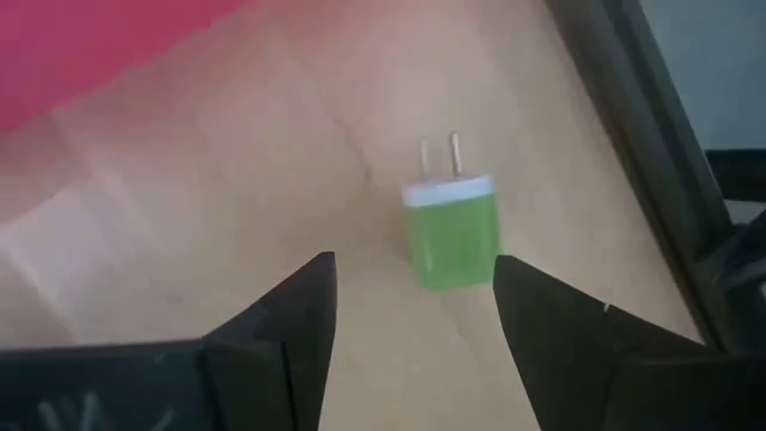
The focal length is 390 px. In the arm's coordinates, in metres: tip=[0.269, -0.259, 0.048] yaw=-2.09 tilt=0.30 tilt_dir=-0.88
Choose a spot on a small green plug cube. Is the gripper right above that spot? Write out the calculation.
Small green plug cube: at (453, 234)
Spot straight below the gripper: (391, 243)
Offset right in the image ≈ 0.018 m
Offset up in the image ≈ 0.009 m
Image right, in the arm's axes = (cos(yaw), sin(yaw)) = (cos(-2.09), sin(-2.09)) = (-0.496, -0.868)
Image up, in the arm's axes = (-sin(yaw), cos(yaw)) = (0.868, -0.496)
Move = offset right × image right + offset up × image up = 0.018 × (-0.496, -0.868) + 0.009 × (0.868, -0.496) = (-0.001, -0.020) m
Target = tip + move = (0.269, -0.259) + (-0.001, -0.020) = (0.268, -0.279) m
Length of the move = √((-0.001)² + (-0.020)²) = 0.02002 m
Lined up (within 0.02 m)? 0.02002 ≥ 0.02, so no
